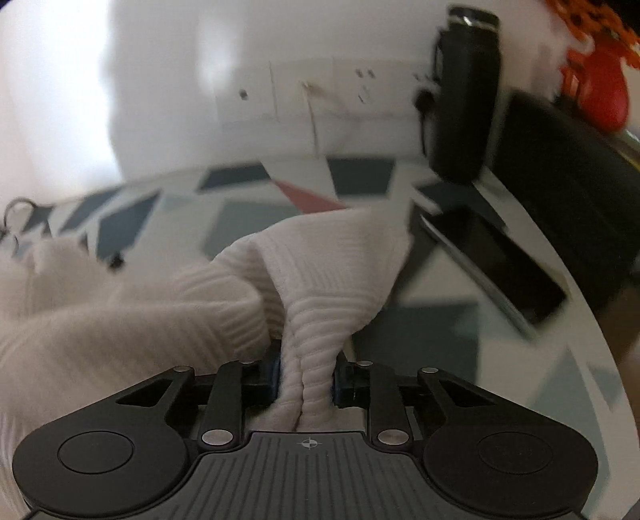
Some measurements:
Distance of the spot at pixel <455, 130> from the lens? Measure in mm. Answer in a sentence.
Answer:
The spot at pixel <455, 130> lies at roughly 320 mm from the camera.
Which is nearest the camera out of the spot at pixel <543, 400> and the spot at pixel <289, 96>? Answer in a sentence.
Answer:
Between the spot at pixel <543, 400> and the spot at pixel <289, 96>, the one that comes first in depth is the spot at pixel <543, 400>.
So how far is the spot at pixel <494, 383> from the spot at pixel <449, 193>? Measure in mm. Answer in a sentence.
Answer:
A straight line from the spot at pixel <494, 383> to the spot at pixel <449, 193> would be 256 mm long.
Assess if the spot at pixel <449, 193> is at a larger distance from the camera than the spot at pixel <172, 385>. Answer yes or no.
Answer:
Yes.
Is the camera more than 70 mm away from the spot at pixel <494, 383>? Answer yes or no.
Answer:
Yes.
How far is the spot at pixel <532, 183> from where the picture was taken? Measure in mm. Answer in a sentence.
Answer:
The camera sees the spot at pixel <532, 183> at a depth of 308 mm.
